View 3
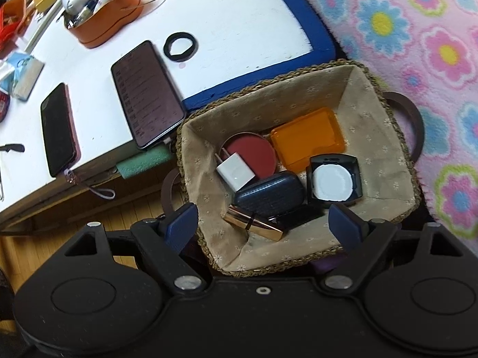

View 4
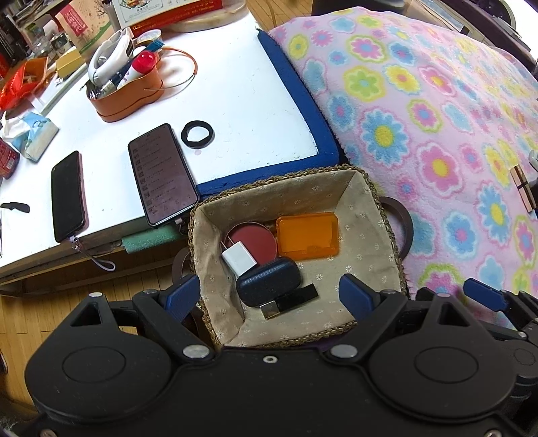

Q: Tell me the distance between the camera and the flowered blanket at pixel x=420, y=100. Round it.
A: 0.28 meters
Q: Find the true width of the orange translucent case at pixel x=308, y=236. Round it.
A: 0.07 meters
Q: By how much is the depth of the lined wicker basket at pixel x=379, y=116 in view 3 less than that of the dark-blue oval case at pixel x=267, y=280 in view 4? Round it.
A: 0.06 meters
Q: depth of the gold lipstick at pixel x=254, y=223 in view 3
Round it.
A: 0.29 meters
